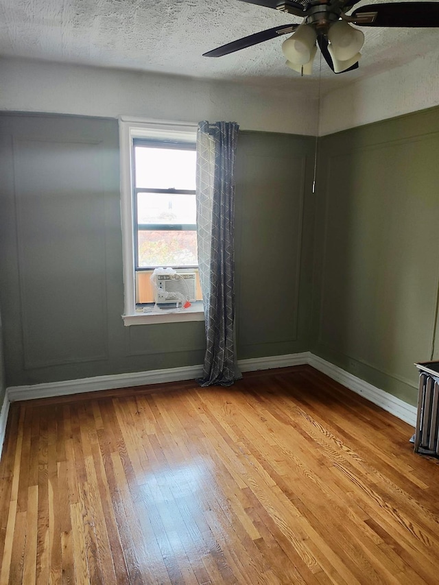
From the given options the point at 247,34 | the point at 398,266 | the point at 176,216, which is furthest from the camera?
the point at 176,216

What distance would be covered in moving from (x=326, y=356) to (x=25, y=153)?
322 centimetres

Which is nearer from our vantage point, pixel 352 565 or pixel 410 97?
pixel 352 565

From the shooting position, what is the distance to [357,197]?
3740mm

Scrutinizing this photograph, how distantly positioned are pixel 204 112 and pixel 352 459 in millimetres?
2995

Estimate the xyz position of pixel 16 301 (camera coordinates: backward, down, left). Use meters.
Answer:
(-3.43, 0.07, 1.62)

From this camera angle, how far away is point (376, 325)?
3605mm

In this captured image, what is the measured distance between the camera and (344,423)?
3.27 meters

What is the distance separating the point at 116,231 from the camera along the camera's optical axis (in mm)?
3639

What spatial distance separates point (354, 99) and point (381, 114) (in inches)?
15.4

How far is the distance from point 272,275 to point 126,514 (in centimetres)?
260

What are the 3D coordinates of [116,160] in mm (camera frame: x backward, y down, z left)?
(-3559, -1090, 849)

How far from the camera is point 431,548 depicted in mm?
2039

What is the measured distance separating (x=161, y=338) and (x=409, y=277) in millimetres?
2149

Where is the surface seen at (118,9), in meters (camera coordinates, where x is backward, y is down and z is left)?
(-2.38, -1.57, 0.56)

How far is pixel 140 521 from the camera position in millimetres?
2205

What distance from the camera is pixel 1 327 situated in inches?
133

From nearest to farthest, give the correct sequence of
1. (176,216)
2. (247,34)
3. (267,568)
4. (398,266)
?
(267,568) < (247,34) < (398,266) < (176,216)

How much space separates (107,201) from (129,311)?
960 millimetres

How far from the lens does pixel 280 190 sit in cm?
414

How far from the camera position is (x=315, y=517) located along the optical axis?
7.38ft

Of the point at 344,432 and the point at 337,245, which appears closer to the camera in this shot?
the point at 344,432

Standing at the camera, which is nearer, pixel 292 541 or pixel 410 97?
pixel 292 541
